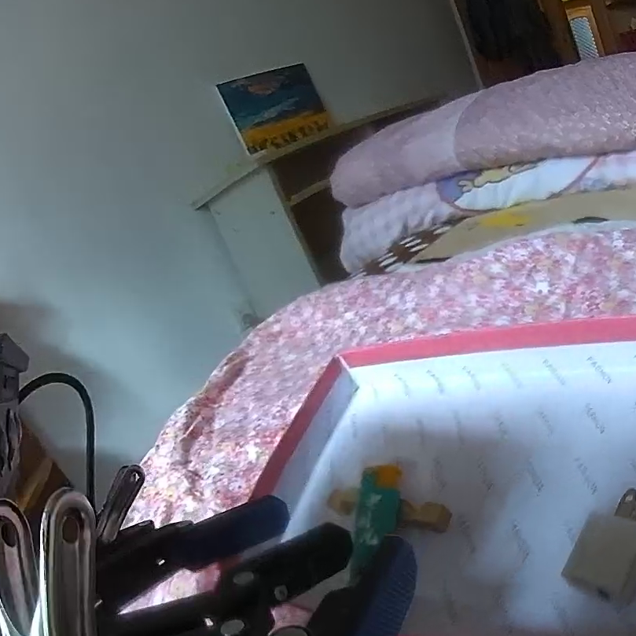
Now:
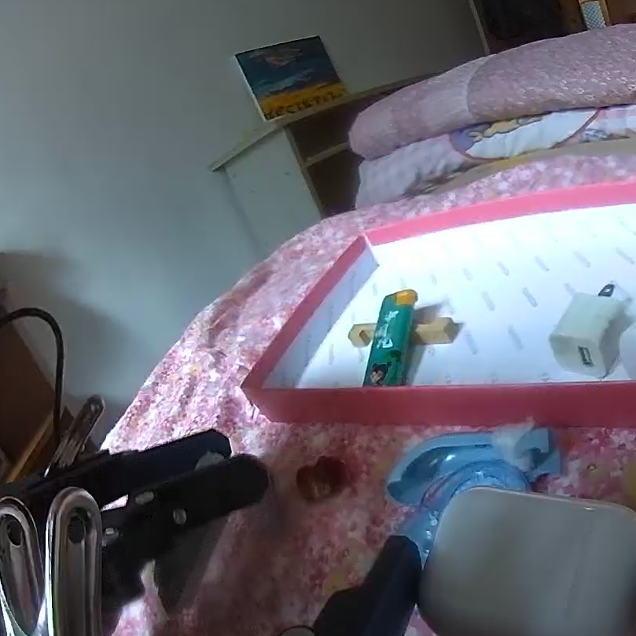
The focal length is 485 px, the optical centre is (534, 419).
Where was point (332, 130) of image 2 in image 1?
[317, 166]
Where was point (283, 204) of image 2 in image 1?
[267, 244]
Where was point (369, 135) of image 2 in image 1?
[351, 183]
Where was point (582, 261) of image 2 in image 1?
[595, 422]
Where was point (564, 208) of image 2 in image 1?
[572, 341]
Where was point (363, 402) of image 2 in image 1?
hidden
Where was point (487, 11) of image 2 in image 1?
[475, 29]
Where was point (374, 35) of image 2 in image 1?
[360, 60]
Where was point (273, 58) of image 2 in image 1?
[256, 87]
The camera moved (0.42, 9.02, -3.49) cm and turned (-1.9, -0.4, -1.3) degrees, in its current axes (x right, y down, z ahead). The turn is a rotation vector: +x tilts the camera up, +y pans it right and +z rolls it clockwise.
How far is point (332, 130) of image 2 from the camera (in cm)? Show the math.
Same point in image 1: (317, 166)
Lens distortion: too large to triangulate
Depth by eye ~ 127.4 cm
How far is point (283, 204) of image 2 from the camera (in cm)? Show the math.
Same point in image 1: (267, 244)
Lens distortion: too large to triangulate
Depth by eye ~ 129.4 cm
